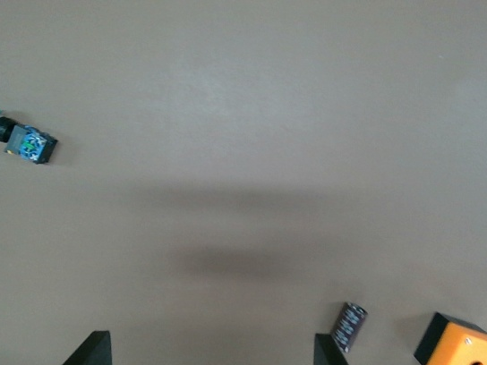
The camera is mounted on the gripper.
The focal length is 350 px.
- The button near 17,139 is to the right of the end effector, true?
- Nope
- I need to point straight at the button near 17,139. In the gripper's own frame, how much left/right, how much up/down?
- 244mm left, then 121mm up
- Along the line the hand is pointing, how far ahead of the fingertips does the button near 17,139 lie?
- Roughly 254mm
